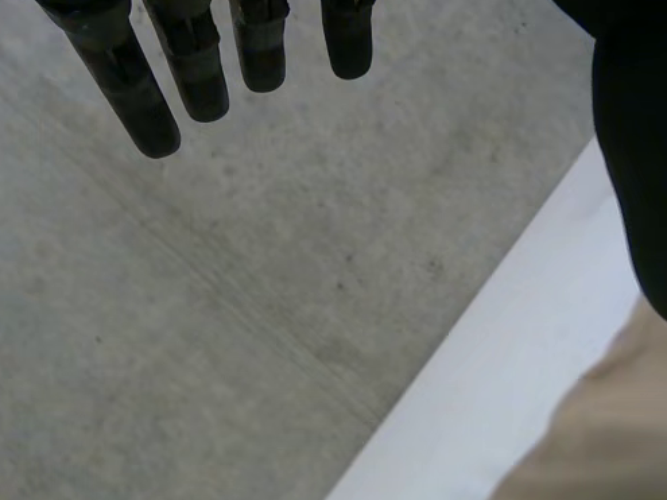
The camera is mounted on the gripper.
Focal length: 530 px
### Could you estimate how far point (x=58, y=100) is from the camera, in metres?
Approximately 0.64m

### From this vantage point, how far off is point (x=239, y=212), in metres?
Approximately 0.66m

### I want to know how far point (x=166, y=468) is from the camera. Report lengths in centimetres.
Approximately 58cm

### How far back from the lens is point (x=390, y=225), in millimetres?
Approximately 716mm

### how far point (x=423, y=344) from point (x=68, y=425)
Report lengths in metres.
Approximately 0.42m

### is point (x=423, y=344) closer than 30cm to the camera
No

